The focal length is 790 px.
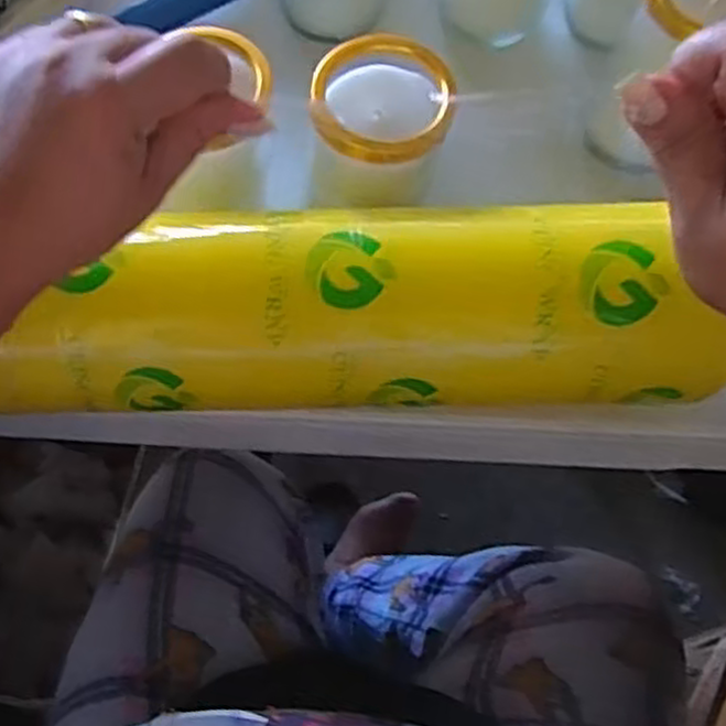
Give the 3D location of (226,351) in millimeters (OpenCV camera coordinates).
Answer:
(-62, -5, 356)

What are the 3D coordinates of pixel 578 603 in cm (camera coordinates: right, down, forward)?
(15.5, 17.6, 58.6)

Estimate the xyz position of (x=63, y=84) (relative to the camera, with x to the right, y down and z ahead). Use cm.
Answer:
(-9.9, -9.1, 26.5)

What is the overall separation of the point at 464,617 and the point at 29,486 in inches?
25.87

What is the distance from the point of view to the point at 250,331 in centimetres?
35.7

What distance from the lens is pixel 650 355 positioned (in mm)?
389

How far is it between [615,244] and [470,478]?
80.2cm

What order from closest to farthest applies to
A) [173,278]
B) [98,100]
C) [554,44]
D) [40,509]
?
[98,100]
[173,278]
[554,44]
[40,509]

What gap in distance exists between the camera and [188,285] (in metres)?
0.352

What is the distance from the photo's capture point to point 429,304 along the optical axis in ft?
1.197

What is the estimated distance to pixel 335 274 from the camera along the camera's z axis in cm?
36.0

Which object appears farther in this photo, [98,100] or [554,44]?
[554,44]

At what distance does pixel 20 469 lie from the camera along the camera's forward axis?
1.006 m

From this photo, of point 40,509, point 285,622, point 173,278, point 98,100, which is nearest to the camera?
point 98,100

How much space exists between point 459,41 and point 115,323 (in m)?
0.331

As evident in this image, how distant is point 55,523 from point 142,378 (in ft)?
2.598

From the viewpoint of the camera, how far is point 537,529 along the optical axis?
1136 mm

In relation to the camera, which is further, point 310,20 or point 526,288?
point 310,20

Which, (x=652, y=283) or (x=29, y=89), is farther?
(x=652, y=283)

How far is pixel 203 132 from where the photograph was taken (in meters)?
0.308

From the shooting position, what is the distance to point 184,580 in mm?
527

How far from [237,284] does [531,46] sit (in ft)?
1.049

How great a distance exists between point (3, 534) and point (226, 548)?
59.6 centimetres
